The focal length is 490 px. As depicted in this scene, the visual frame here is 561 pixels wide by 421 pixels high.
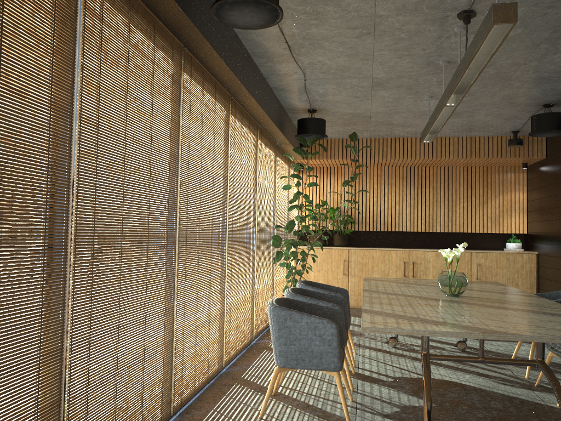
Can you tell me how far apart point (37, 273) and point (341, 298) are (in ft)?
12.1

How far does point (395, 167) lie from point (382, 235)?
156cm

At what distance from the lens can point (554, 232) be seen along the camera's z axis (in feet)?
29.1

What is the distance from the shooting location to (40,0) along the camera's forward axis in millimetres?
2284

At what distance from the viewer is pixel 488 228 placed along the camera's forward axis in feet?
34.1

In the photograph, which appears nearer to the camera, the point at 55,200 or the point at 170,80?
the point at 55,200

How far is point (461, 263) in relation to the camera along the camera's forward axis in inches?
389

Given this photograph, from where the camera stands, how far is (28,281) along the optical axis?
2229 millimetres

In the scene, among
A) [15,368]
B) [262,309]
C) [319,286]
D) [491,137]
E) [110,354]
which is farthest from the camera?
[491,137]

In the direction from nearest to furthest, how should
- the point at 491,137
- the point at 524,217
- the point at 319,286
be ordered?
the point at 319,286 → the point at 491,137 → the point at 524,217

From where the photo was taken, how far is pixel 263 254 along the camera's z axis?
7.39m

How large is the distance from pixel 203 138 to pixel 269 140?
3240mm

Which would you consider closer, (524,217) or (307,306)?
(307,306)

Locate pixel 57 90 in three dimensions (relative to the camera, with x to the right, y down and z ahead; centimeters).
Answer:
(-111, -60, 242)

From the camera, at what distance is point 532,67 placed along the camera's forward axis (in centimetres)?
560

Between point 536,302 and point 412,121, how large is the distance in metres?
4.44

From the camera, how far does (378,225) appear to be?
1079 cm

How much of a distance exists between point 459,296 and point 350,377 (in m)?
1.36

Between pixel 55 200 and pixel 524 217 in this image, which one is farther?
pixel 524 217

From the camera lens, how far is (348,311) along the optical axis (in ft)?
20.5

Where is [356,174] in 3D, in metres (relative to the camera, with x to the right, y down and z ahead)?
(1.32, -0.62, 8.38)

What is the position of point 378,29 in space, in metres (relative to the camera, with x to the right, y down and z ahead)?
(0.94, -1.73, 4.66)

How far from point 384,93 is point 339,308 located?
3.34 meters
